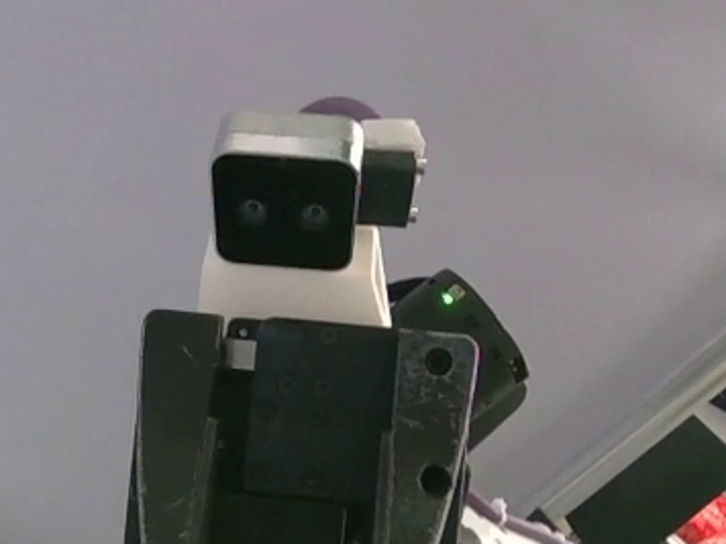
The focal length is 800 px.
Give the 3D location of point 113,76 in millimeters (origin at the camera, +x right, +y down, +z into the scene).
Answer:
(-204, -159, 652)

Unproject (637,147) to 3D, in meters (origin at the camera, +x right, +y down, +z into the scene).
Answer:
(0.274, -0.123, 0.841)

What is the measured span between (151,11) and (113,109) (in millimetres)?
84

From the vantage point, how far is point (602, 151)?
831 millimetres

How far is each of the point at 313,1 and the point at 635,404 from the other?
63.8 centimetres

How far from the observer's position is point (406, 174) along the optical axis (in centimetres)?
22.5

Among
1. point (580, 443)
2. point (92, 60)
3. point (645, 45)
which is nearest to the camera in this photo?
point (92, 60)

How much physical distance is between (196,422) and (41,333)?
0.583 meters

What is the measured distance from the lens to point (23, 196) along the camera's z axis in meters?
0.659

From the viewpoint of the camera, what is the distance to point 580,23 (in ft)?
2.529

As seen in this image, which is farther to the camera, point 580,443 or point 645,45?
point 580,443

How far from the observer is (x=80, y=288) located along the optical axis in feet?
2.282

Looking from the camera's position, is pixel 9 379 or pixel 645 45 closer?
pixel 9 379

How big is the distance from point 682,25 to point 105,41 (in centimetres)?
53.5

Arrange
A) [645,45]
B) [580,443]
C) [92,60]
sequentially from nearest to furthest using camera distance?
[92,60], [645,45], [580,443]

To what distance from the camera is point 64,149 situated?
0.655 meters

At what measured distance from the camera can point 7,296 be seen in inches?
26.48

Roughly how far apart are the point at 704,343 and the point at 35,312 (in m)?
0.771

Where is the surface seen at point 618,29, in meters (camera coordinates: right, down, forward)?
(0.236, -0.223, 0.784)

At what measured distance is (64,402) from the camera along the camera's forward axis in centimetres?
69.9

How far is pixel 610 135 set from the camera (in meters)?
0.826

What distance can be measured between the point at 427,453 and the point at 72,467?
0.636 metres

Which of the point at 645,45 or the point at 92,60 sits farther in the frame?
the point at 645,45
